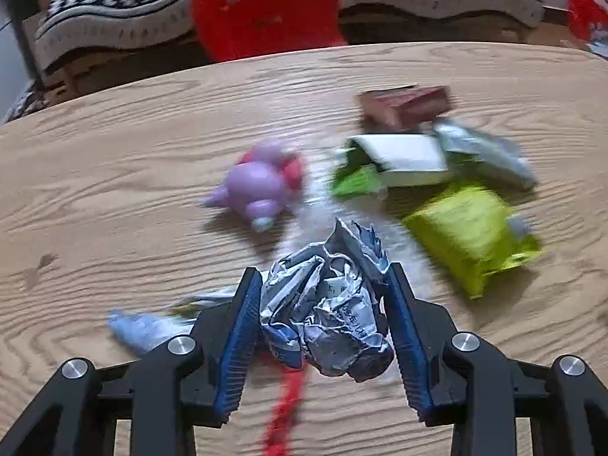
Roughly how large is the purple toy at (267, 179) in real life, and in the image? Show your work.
Actual size ≈ 5.9 cm
Endpoints: (239, 214), (290, 152)
Size in pixels = √((290 - 239)² + (214 - 152)²) = 80 px
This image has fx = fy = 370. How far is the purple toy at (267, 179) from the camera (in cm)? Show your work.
Depth = focal length × actual size / size in pixels = 370 × 5.9 / 80 = 27.3 cm
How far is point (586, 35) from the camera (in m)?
1.69
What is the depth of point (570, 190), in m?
0.29
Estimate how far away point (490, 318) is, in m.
0.21
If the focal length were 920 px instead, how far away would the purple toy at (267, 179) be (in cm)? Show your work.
Depth = focal length × actual size / size in pixels = 920 × 5.9 / 80 = 67.8 cm
